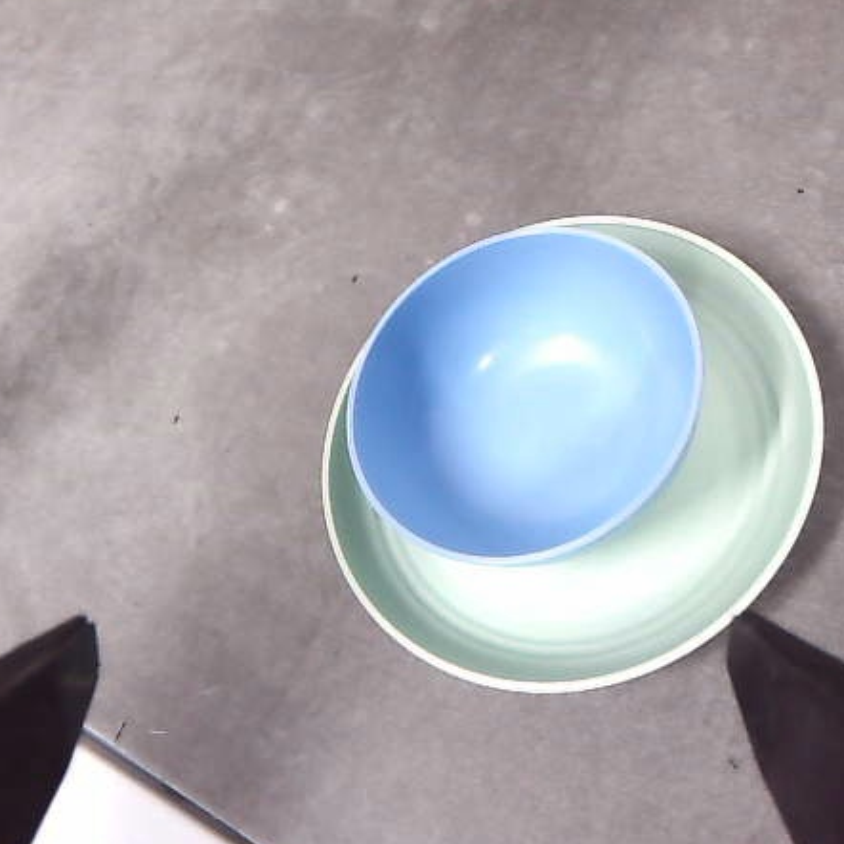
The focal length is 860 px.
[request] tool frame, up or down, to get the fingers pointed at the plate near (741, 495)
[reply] Down.
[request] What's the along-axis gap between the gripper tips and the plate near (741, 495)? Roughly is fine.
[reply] 19 cm.
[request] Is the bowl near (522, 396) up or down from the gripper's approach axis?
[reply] Down.
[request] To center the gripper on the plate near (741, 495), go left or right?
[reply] Right.
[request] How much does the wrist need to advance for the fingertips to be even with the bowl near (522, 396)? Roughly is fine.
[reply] 25 cm.
